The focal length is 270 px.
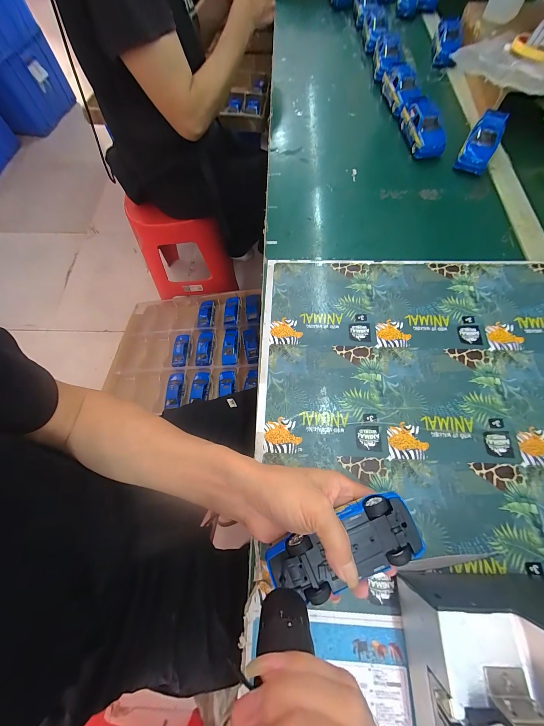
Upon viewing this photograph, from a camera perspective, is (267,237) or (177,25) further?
(177,25)

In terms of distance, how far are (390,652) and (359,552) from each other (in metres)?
0.11

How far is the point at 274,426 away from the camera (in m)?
0.32

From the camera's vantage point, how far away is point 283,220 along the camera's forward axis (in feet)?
1.46

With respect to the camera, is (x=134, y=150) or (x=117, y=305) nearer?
(x=134, y=150)

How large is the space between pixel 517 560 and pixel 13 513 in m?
0.52

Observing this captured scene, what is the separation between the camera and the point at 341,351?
354mm

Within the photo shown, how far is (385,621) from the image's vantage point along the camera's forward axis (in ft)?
0.82

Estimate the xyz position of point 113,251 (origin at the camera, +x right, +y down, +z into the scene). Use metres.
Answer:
(-0.891, -0.629, 1.499)

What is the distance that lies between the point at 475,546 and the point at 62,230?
2172 mm

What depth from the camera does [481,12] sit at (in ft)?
1.72

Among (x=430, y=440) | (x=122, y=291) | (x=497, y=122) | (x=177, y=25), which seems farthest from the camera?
(x=122, y=291)

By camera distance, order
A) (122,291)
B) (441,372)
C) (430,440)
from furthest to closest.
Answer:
(122,291), (441,372), (430,440)

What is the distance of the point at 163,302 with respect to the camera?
1.03 m

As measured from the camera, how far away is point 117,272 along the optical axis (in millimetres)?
1567

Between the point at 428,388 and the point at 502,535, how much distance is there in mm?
161

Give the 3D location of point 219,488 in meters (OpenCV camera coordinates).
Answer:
(-0.049, 0.117, 0.248)

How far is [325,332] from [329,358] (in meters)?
0.04

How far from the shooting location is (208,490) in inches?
9.89

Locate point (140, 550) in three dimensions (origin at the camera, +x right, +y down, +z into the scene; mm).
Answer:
(-172, 245, 347)

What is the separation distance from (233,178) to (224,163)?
0.167 ft

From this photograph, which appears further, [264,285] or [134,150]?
[134,150]

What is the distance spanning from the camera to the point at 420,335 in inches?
14.07
